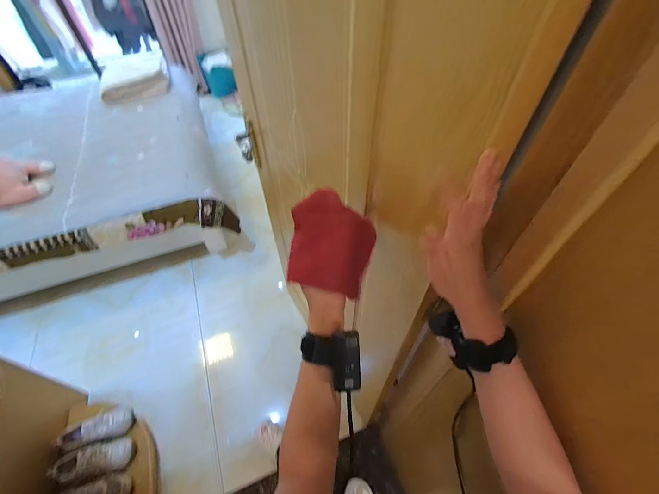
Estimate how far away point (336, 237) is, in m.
0.414
